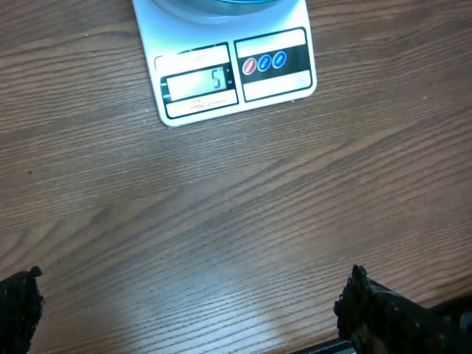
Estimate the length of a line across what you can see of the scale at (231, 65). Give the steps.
True span ≈ 15.2 cm
Opposite edges: (148, 64), (310, 28)
Span in pixels = sqrt((310 - 148)^2 + (64 - 28)^2) = 166 px
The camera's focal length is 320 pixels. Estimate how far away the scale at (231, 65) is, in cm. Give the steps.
Depth = focal length * true span / span in pixels = 320 * 15.2 / 166 = 29.3 cm
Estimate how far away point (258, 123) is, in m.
0.316
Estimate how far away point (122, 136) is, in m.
0.305
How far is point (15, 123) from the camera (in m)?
0.294
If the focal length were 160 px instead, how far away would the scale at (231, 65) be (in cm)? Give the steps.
Depth = focal length * true span / span in pixels = 160 * 15.2 / 166 = 14.7 cm
